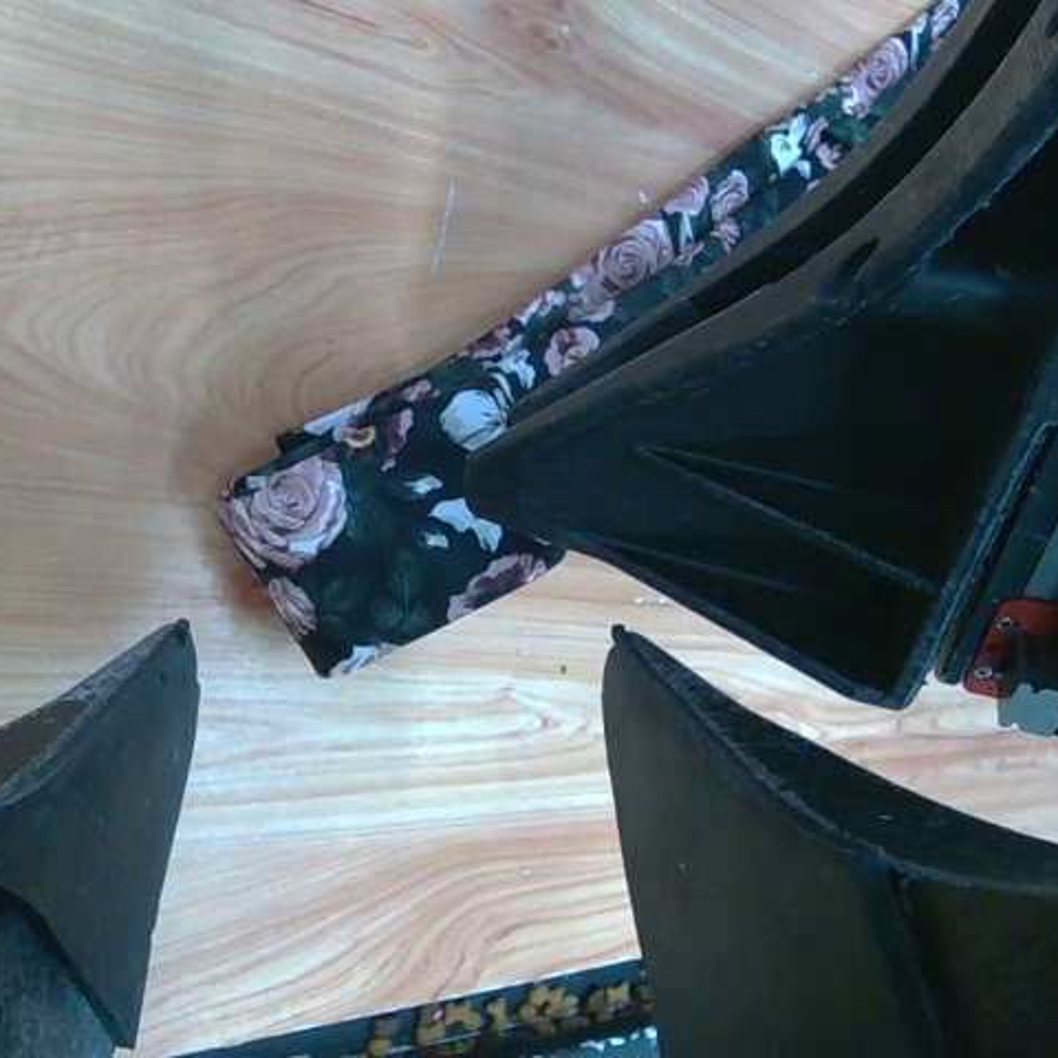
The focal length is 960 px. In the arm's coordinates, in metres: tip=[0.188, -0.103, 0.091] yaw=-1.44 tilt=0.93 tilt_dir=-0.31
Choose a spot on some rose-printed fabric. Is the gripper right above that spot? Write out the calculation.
Rose-printed fabric: pixel (375, 556)
Spot straight below the gripper: (216, 585)
Offset right in the picture ≈ 0.018 m
Offset up in the picture ≈ 0.010 m
Picture right, in the arm's axes = (cos(yaw), sin(yaw)) = (cos(-1.44), sin(-1.44)) = (0.130, -0.991)
Picture up, in the arm's axes = (-sin(yaw), cos(yaw)) = (0.991, 0.130)
Move = offset right × picture right + offset up × picture up = 0.018 × (0.130, -0.991) + 0.010 × (0.991, 0.130) = (0.012, -0.017) m
New position = tip + move = (0.188, -0.103) + (0.012, -0.017) = (0.200, -0.120) m
Distance to move = √(0.012² + (-0.017)²) = 0.021 m
Lined up (within 0.02 m)? 0.021 ≥ 0.02, so no
